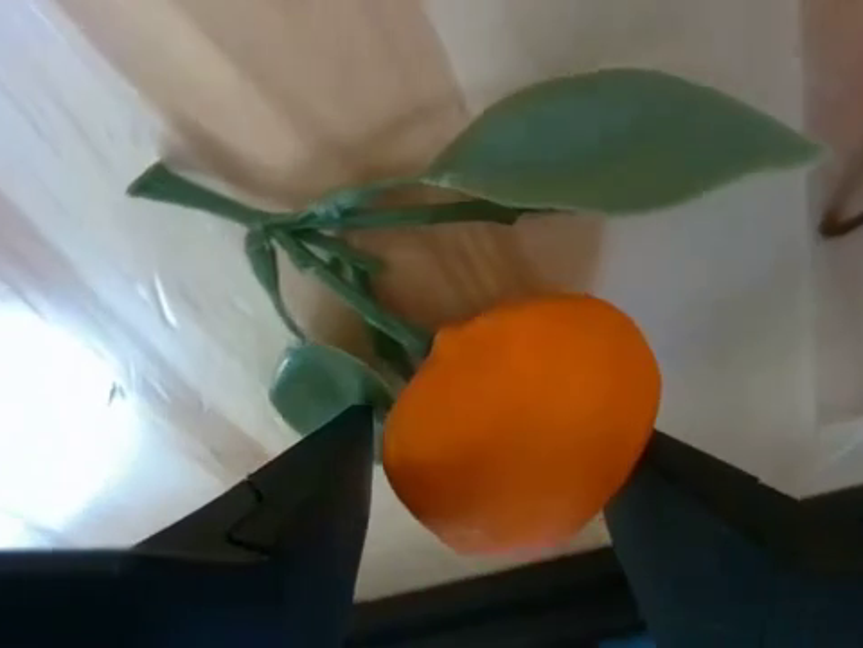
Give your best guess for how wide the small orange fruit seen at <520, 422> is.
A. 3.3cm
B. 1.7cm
A.
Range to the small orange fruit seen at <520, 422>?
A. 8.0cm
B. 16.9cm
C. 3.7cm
A.
